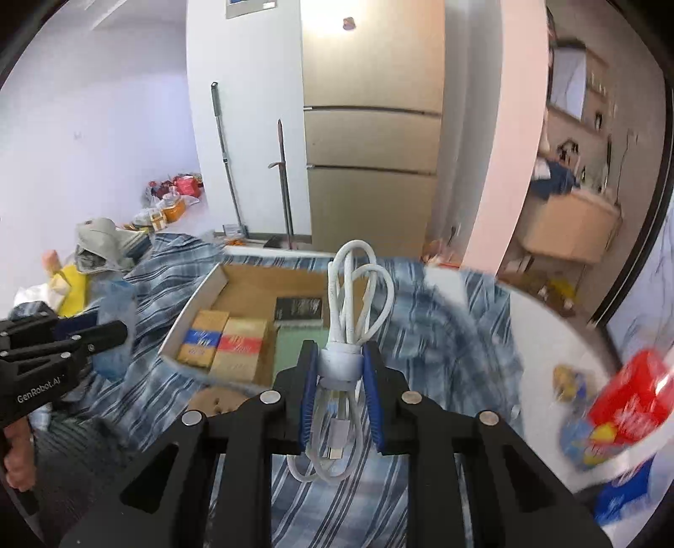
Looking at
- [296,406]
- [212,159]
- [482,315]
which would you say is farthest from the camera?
[212,159]

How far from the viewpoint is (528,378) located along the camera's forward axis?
26.6 centimetres

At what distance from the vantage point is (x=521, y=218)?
3.578 ft

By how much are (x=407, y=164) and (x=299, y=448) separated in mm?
1021

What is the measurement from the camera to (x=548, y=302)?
1.350 metres

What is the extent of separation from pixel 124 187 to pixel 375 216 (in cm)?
264.6

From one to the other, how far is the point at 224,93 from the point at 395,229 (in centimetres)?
133.1

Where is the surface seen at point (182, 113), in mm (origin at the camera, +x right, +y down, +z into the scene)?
(-1920, -2103, 2311)

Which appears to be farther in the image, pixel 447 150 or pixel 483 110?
pixel 447 150

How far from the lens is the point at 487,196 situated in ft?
3.245

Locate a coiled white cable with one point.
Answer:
(358, 295)

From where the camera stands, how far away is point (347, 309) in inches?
4.85

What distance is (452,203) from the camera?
4.663 ft

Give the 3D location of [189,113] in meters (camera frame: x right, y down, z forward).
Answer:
(-1.886, -2.166, 2.412)

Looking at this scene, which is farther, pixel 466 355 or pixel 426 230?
pixel 426 230

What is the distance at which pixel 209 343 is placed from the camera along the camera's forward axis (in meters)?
0.293

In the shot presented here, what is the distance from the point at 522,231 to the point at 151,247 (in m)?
1.587

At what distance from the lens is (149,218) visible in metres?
2.094
